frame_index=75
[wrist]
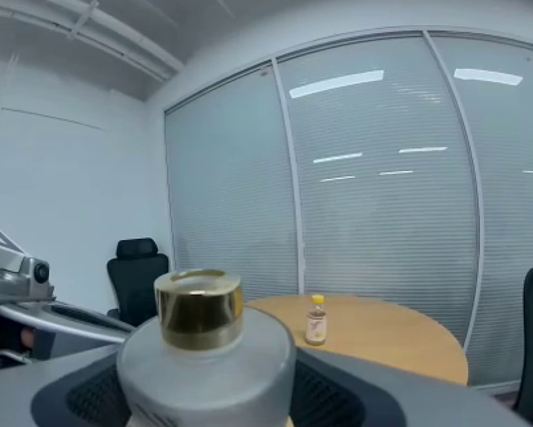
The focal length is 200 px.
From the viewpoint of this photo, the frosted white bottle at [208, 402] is 1.5 inches away.
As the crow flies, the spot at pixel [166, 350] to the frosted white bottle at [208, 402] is 0.9 inches.
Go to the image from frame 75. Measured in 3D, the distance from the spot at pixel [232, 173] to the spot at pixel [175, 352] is 57.2 inches.
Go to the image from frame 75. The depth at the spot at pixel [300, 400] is 2.4 inches.
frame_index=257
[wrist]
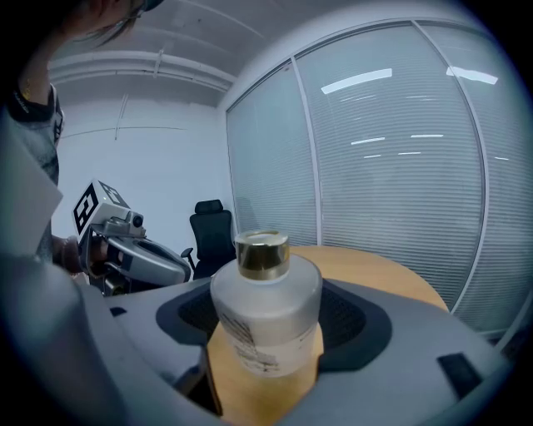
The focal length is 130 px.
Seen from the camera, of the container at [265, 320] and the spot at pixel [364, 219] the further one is the spot at pixel [364, 219].
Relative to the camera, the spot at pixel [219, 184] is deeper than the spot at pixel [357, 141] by 41.6 inches.
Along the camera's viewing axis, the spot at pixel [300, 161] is 34.9 inches out.
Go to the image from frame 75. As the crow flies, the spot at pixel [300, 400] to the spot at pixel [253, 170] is 54.8 inches.
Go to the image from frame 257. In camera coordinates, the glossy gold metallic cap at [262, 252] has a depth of 2.3 inches.
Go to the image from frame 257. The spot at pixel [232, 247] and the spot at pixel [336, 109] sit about 65.7 inches from each other.
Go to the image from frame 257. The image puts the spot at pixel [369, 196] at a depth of 24.4 inches.
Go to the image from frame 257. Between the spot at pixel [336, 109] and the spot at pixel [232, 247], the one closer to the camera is the spot at pixel [336, 109].
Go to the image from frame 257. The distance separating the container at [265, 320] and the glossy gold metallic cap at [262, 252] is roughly 1.3 inches.
